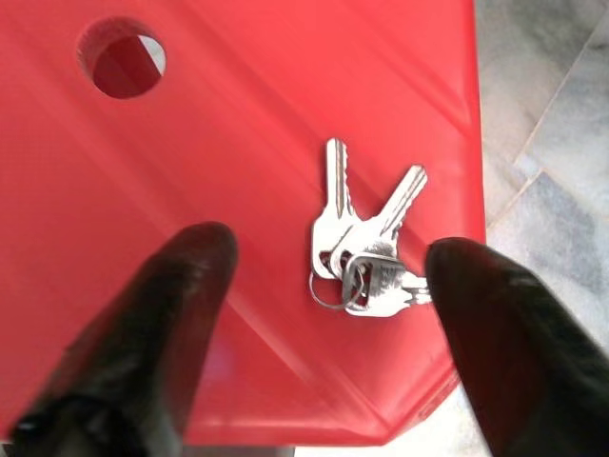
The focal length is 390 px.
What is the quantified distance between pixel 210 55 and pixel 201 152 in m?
0.039

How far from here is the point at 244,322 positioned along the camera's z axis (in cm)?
12.6

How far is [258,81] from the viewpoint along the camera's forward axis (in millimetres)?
143

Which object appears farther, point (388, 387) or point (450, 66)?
point (450, 66)

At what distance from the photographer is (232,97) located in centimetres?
14.1

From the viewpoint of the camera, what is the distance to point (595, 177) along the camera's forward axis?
1.942 feet

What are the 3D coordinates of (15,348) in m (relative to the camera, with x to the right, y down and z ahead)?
(-0.093, 0.039, 0.123)

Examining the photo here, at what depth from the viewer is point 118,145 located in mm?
136

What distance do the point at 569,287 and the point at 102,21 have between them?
657 millimetres

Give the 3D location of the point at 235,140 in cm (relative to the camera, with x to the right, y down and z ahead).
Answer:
(-2.5, -3.1, 13.8)

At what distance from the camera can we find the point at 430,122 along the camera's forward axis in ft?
0.456

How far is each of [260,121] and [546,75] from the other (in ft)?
2.140

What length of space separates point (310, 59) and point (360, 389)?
0.390 ft

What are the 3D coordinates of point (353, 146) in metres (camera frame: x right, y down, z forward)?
(0.018, -0.029, 0.138)

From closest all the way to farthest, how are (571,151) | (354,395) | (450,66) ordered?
1. (354,395)
2. (450,66)
3. (571,151)

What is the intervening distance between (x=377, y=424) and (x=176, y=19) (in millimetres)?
162

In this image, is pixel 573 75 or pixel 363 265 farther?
pixel 573 75

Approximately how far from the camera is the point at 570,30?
0.620m

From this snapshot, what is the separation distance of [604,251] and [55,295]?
0.702m

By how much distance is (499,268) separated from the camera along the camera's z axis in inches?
2.98

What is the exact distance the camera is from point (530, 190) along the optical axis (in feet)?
1.923

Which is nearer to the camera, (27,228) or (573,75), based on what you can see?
(27,228)

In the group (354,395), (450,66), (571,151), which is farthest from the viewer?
(571,151)
